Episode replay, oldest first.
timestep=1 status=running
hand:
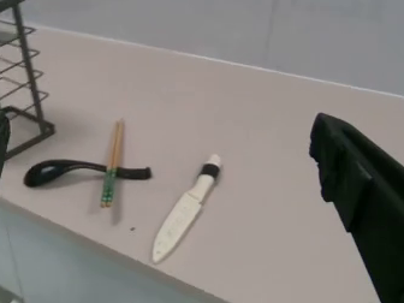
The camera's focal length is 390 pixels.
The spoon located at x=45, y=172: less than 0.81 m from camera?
Yes
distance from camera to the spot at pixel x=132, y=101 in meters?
0.702 m
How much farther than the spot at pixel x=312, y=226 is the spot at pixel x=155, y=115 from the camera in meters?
0.188 m
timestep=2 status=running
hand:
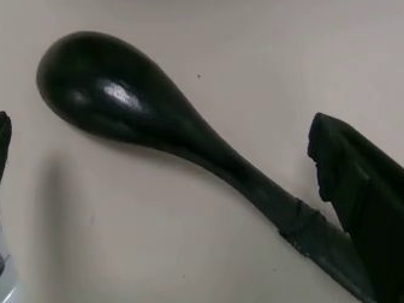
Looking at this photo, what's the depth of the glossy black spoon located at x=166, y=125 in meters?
0.138 m
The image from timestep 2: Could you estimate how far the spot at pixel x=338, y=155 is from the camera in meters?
0.112 m
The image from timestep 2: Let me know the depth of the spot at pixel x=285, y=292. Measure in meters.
0.162 m
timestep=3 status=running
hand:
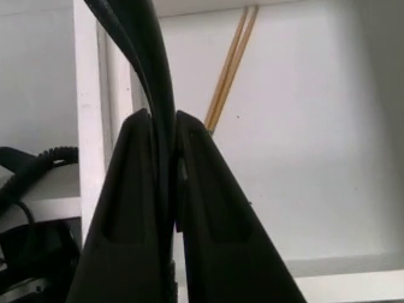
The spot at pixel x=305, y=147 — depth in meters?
0.428 m
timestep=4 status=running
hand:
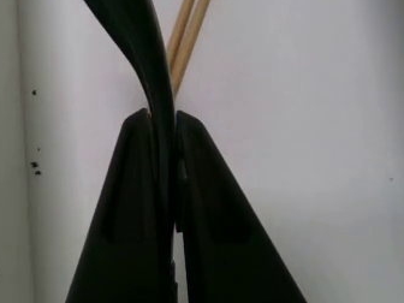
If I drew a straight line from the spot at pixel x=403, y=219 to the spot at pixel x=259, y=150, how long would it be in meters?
0.085 m
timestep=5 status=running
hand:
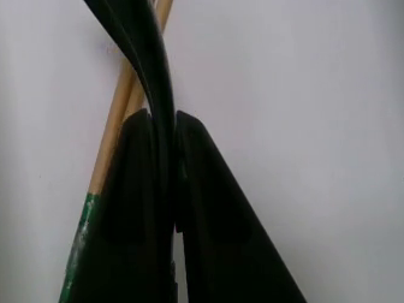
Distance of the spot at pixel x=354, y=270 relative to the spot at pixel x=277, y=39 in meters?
0.114 m
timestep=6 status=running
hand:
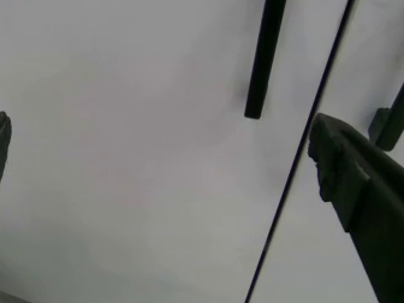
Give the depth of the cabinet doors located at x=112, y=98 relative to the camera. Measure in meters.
0.310 m
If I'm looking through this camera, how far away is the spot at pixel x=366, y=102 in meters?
0.272 m
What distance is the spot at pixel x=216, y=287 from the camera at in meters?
0.446 m
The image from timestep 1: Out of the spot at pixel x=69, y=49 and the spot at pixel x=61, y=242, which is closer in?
The spot at pixel x=61, y=242
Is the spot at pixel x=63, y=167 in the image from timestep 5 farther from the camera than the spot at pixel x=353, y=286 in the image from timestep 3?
No
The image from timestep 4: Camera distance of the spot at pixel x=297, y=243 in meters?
0.228 m
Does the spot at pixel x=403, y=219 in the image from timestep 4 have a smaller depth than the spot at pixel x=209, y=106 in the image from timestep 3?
Yes
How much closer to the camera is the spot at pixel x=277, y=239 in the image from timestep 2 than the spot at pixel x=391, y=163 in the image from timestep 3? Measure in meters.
0.261 m
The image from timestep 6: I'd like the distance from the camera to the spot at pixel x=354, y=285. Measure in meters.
0.387 m
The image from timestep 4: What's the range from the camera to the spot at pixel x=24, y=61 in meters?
0.230 m
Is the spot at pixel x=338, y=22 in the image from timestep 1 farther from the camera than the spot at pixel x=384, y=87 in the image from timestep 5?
Yes
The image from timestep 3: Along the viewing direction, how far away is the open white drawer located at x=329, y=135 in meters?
0.431 m
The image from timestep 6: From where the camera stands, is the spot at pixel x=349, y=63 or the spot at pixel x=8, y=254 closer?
The spot at pixel x=349, y=63
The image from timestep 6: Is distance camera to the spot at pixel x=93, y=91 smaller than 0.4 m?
Yes
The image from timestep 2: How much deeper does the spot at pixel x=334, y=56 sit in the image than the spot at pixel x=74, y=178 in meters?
0.033 m
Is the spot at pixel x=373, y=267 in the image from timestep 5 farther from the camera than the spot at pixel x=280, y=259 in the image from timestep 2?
Yes
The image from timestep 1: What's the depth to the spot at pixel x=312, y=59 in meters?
0.859 m
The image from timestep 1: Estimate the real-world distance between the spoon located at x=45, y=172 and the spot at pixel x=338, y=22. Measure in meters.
0.637 m
